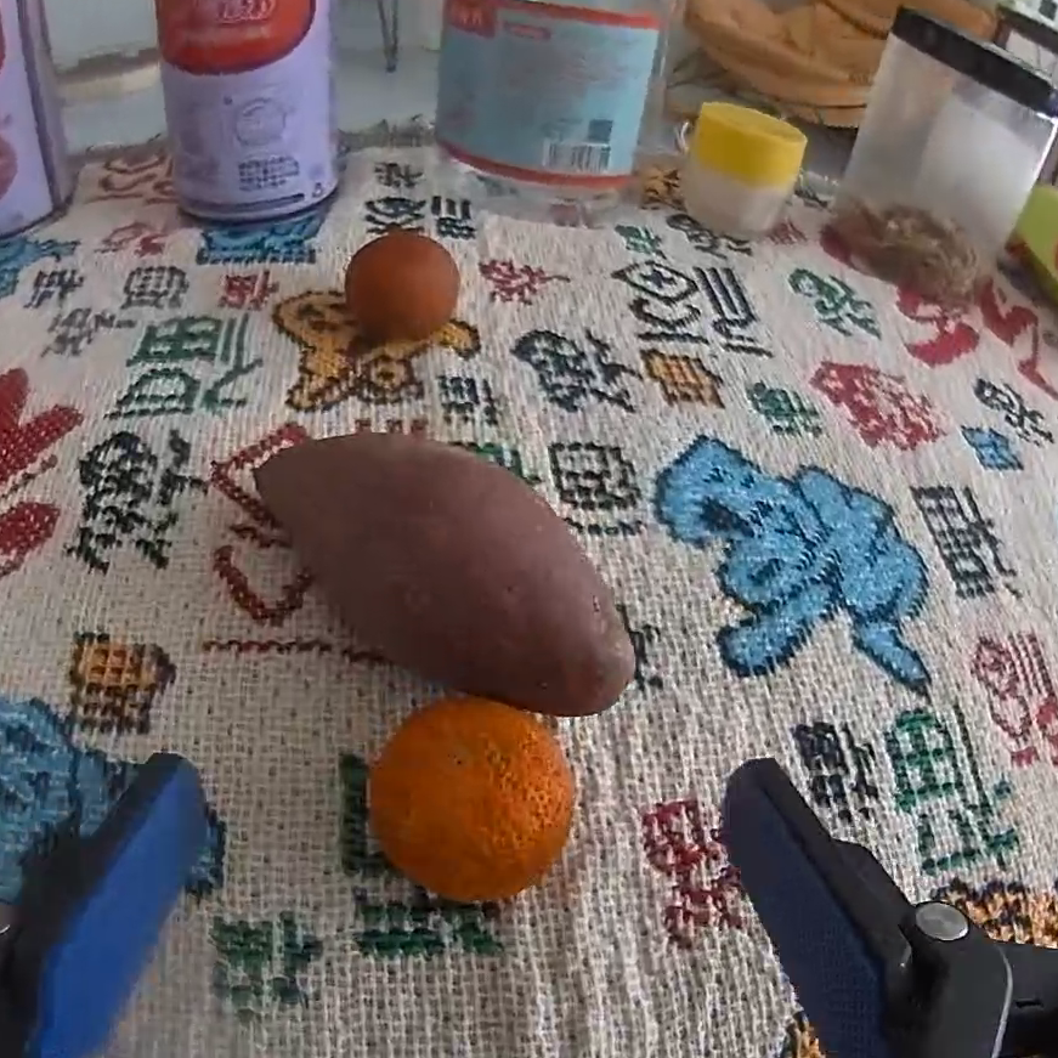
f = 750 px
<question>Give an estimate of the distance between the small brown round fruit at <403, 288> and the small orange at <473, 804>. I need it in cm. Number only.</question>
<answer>13.5</answer>
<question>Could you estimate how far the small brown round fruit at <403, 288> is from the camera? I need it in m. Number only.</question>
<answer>0.185</answer>
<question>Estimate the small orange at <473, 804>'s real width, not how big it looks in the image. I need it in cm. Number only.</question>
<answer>3.1</answer>
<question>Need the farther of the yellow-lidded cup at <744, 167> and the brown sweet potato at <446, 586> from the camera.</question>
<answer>yellow-lidded cup</answer>
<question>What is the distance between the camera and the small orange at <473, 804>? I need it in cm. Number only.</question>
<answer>10.2</answer>
